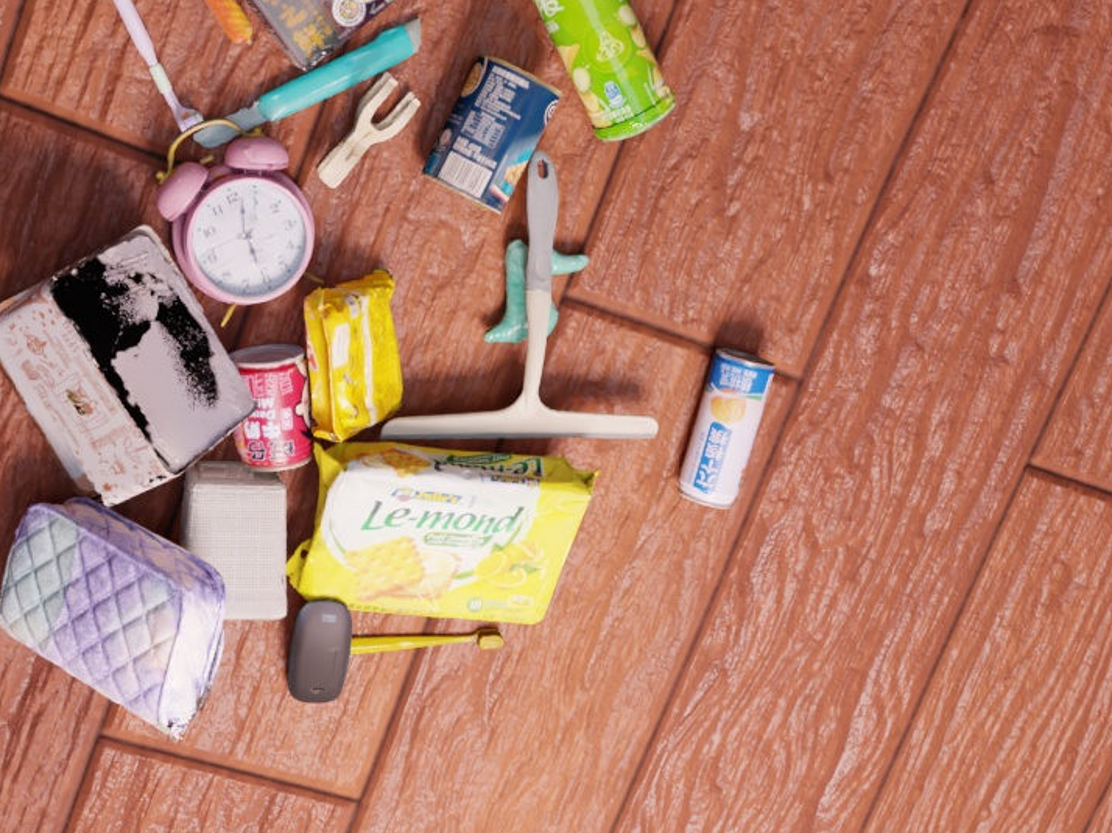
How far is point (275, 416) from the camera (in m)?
1.15
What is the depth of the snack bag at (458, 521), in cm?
121.2
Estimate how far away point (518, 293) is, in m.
1.20
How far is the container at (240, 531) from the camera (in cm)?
119.2
